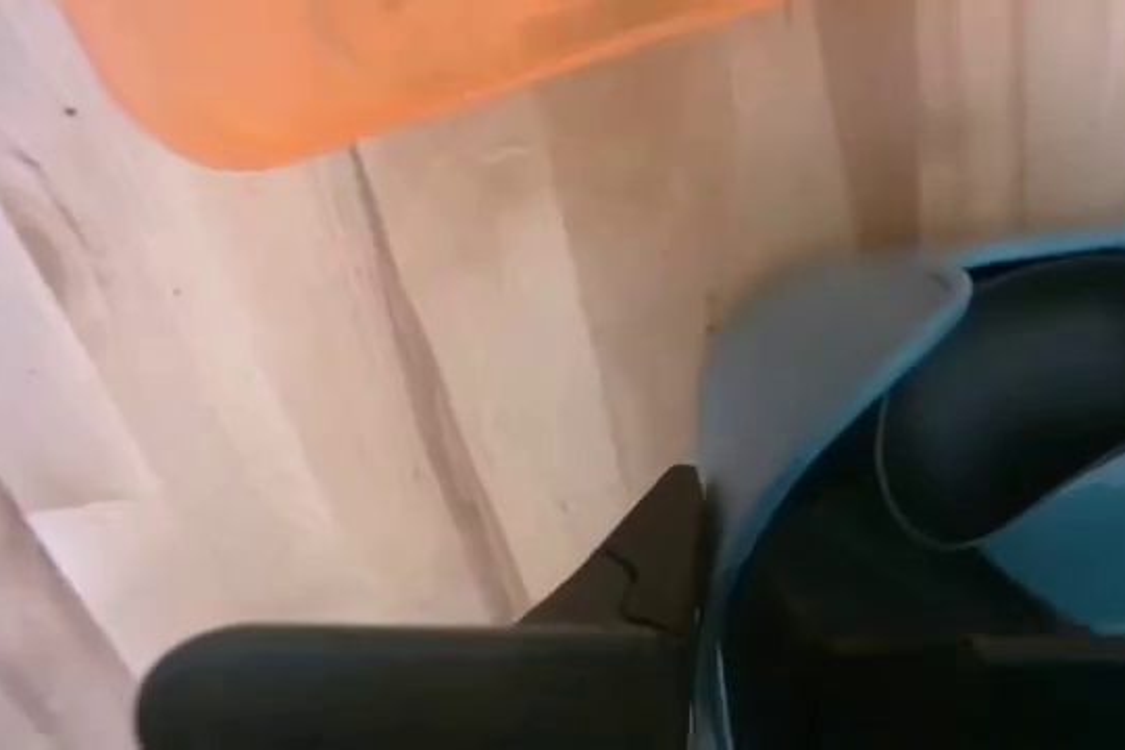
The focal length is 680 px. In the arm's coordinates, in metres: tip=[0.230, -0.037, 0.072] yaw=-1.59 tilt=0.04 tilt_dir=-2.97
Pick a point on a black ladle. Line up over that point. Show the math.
Black ladle: at (1042, 407)
Where the gripper would land: (687, 323)
Gap right in the picture ≈ 0.082 m
Gap up in the picture ≈ -0.008 m
Picture right, in the arm's axes = (cos(yaw), sin(yaw)) = (cos(-1.59), sin(-1.59)) = (-0.019, -1.000)
Picture up, in the arm's axes = (-sin(yaw), cos(yaw)) = (1.000, -0.019)
Move = gap right × picture right + gap up × picture up = 0.082 × (-0.019, -1.000) + (-0.008) × (1.000, -0.019) = (-0.010, -0.082) m
New position = tip + move = (0.230, -0.037) + (-0.010, -0.082) = (0.220, -0.119) m
Length of the move = √((-0.010)² + (-0.082)²) = 0.083 m
Already lined up (within 0.02 m)? 0.083 ≥ 0.02, so no
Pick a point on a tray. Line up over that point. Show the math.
Tray: at (407, 61)
Where the gripper would land: (687, 323)
Gap right in the picture ≈ -0.069 m
Gap up in the picture ≈ 0.067 m
Picture right, in the arm's axes = (cos(yaw), sin(yaw)) = (cos(-1.59), sin(-1.59)) = (-0.019, -1.000)
Picture up, in the arm's axes = (-sin(yaw), cos(yaw)) = (1.000, -0.019)
Move = gap right × picture right + gap up × picture up = -0.069 × (-0.019, -1.000) + 0.067 × (1.000, -0.019) = (0.068, 0.068) m
New position = tip + move = (0.230, -0.037) + (0.068, 0.068) = (0.298, 0.031) m
Length of the move = √(0.068² + 0.068²) = 0.096 m
Already lined up (within 0.02 m)? 0.096 ≥ 0.02, so no
